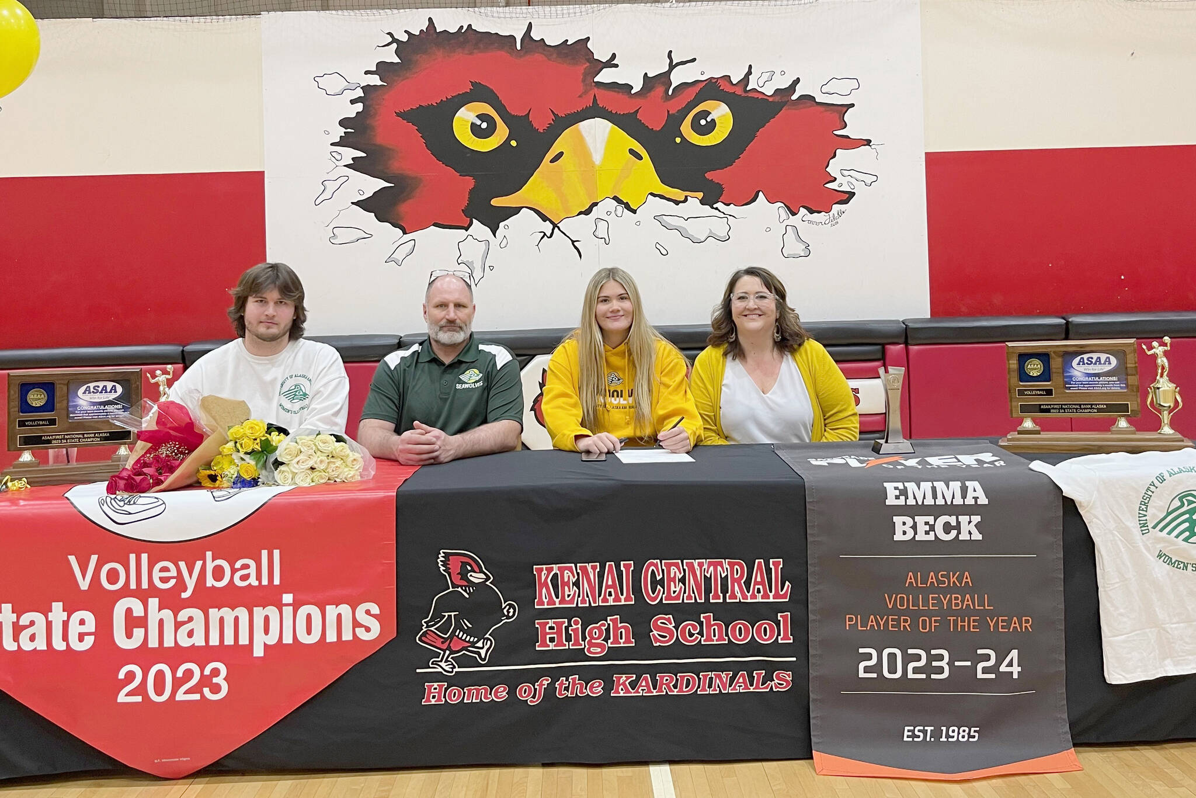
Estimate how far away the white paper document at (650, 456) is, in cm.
223.3
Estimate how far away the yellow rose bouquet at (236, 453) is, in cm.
198.6
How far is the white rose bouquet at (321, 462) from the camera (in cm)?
198.1
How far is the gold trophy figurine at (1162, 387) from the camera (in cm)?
215.4
